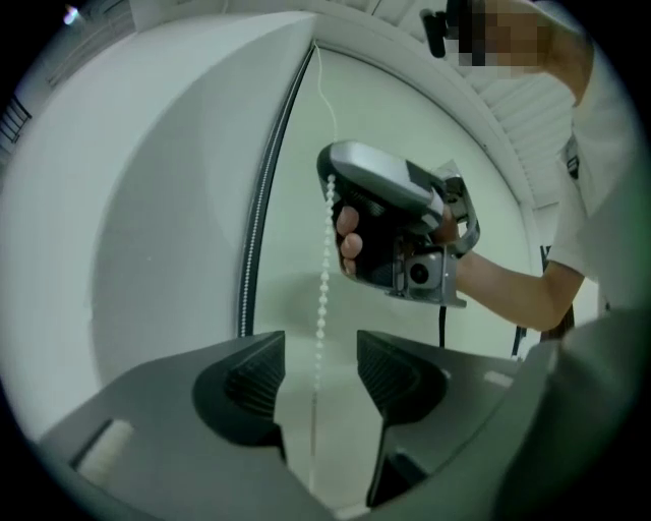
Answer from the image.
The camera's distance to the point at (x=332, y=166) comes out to 78 mm.
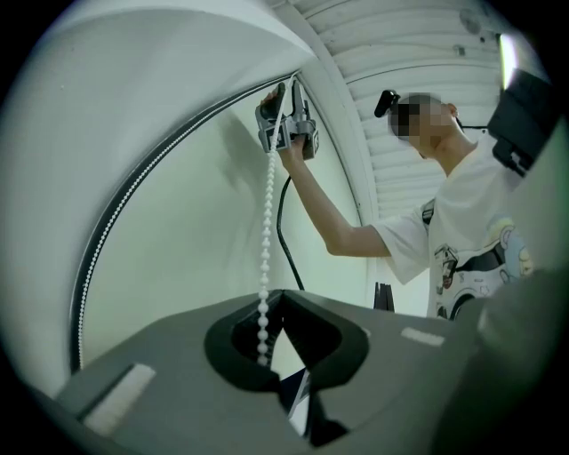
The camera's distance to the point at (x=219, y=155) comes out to 236 mm.
